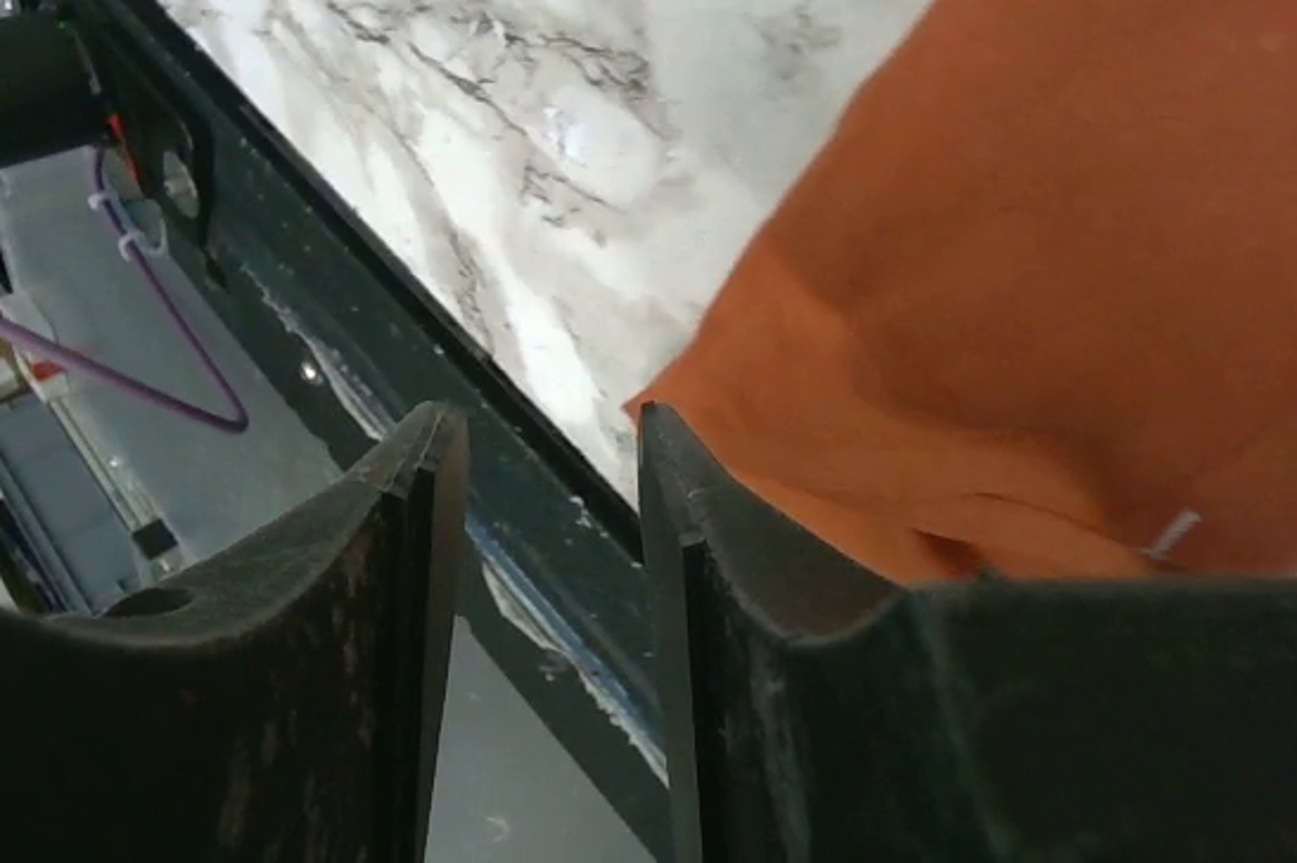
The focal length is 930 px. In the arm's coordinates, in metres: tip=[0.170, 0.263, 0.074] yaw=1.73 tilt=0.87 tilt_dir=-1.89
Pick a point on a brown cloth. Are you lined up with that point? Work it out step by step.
Brown cloth: at (1025, 340)
Going straight down, the gripper lands at: (755, 305)
Gap right in the image ≈ 0.051 m
Gap up in the image ≈ 0.015 m, ignoring height (the point only appears below the landing spot because of the viewpoint)
Image right, in the arm's axes = (cos(yaw), sin(yaw)) = (cos(1.73), sin(1.73)) = (-0.159, 0.987)
Image up, in the arm's axes = (-sin(yaw), cos(yaw)) = (-0.987, -0.159)
Move = gap right × image right + gap up × image up = 0.051 × (-0.159, 0.987) + 0.015 × (-0.987, -0.159) = (-0.023, 0.048) m
New position = tip + move = (0.170, 0.263) + (-0.023, 0.048) = (0.147, 0.311) m
Length of the move = √((-0.023)² + 0.048²) = 0.053 m
Lined up (within 0.02 m)? 0.053 ≥ 0.02, so no
